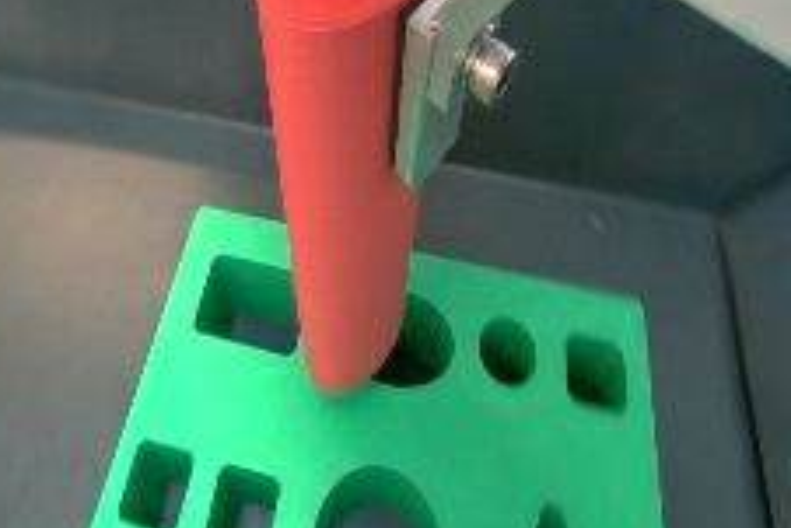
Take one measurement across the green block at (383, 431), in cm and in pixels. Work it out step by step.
True span ≈ 23.4 cm
Edge pixels: (124, 431), (652, 431)
Apparent span = 652 - 124 = 528 px
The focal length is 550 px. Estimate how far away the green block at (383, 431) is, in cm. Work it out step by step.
Distance from the camera = focal length * true span / apparent span = 550 * 23.4 / 528 = 24.4 cm
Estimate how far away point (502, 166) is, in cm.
36.1
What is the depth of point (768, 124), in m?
0.302
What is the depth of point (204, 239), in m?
0.291
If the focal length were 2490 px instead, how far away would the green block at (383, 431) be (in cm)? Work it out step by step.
Distance from the camera = focal length * true span / apparent span = 2490 * 23.4 / 528 = 110.4 cm
